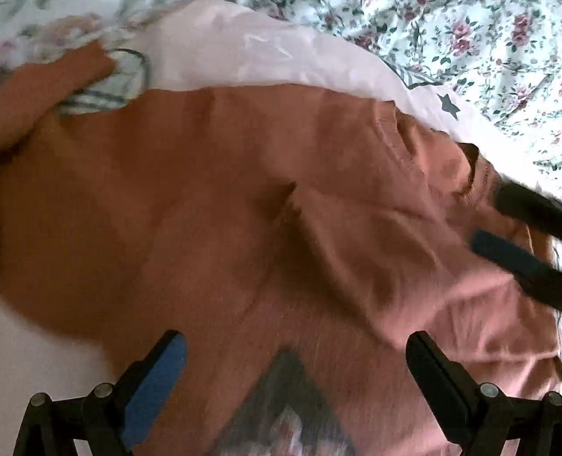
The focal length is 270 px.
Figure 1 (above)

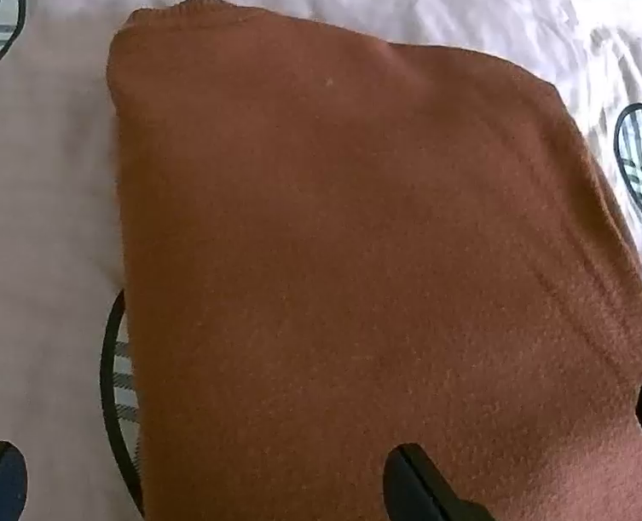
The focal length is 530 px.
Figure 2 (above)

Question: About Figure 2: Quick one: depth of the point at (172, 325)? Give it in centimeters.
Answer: 16.2 centimeters

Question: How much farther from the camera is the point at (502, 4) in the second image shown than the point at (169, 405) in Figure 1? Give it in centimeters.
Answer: 22.6 centimeters

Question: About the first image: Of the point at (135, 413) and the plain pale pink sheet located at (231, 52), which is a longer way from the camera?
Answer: the plain pale pink sheet located at (231, 52)

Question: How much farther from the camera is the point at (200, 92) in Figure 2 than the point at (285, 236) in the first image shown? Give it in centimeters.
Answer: 4.3 centimeters

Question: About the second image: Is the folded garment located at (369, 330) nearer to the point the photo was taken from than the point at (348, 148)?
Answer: yep

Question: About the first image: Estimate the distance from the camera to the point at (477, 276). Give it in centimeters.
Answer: 17.4 centimeters

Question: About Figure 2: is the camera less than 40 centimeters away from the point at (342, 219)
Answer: yep

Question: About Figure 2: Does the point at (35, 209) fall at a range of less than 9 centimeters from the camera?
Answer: nope

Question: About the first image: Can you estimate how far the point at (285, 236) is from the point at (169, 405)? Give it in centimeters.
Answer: 12.3 centimeters

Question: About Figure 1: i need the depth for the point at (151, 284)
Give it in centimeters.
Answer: 14.0 centimeters

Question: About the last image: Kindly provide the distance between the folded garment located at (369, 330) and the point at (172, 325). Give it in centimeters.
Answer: 6.6 centimeters

